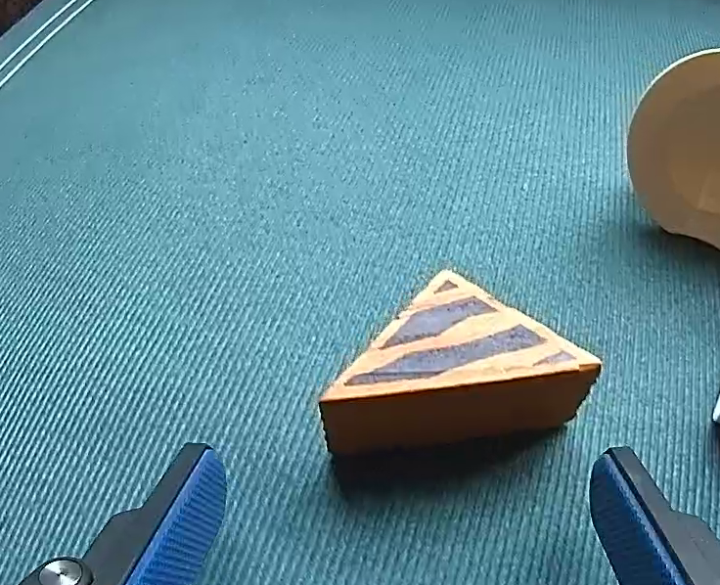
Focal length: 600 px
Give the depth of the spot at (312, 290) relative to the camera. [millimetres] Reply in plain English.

From the lens, the spot at (312, 290) is about 170 millimetres away.

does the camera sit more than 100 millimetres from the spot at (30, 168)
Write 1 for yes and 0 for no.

1

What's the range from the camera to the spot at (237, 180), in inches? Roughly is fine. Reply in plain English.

The spot at (237, 180) lies at roughly 8 inches from the camera.

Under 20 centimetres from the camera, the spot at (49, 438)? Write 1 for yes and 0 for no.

1

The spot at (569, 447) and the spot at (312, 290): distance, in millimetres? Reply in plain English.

The distance from the spot at (569, 447) to the spot at (312, 290) is 81 millimetres.

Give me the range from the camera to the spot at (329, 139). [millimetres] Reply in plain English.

The distance between the lens and the spot at (329, 139) is 209 millimetres.

